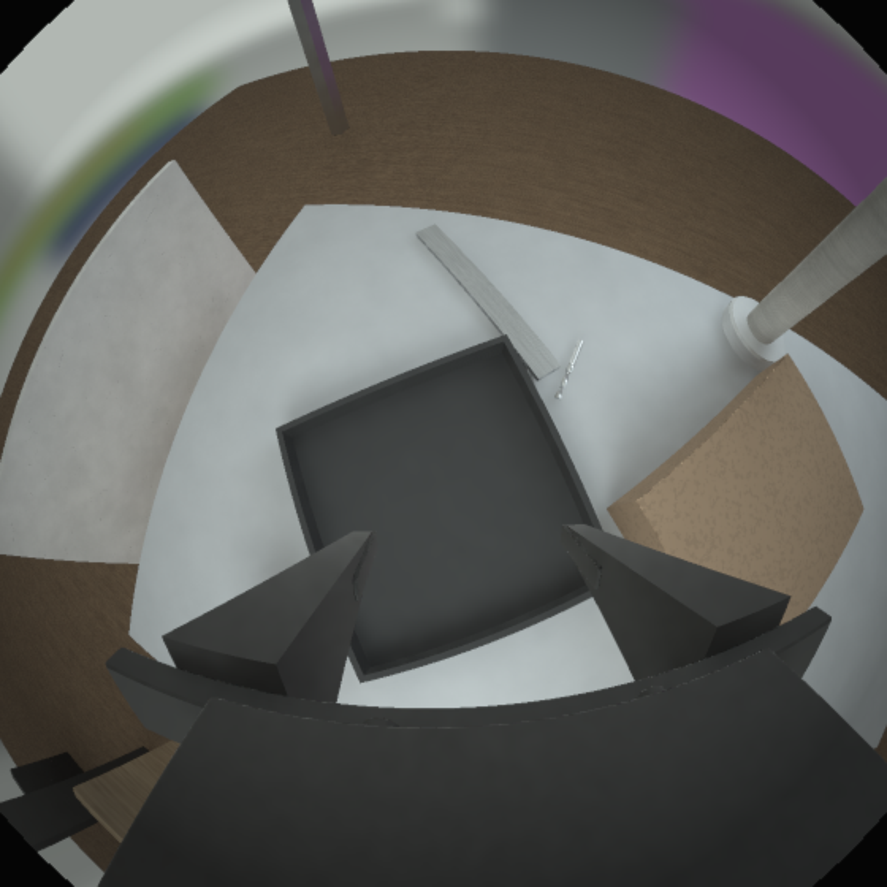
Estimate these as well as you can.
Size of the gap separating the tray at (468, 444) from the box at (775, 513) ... 0.018 m
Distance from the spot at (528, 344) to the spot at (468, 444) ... 0.103 m
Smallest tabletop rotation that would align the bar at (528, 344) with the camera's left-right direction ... 59°
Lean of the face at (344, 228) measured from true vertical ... 90°
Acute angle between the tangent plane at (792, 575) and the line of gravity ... 90°
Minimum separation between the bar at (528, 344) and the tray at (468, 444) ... 0.005 m
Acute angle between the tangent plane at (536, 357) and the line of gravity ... 89°
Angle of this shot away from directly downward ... 16°
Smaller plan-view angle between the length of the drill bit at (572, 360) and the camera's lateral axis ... 63°
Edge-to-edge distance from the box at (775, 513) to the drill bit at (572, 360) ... 0.094 m
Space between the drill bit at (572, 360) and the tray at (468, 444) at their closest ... 0.018 m
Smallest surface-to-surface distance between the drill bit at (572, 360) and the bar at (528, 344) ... 0.005 m
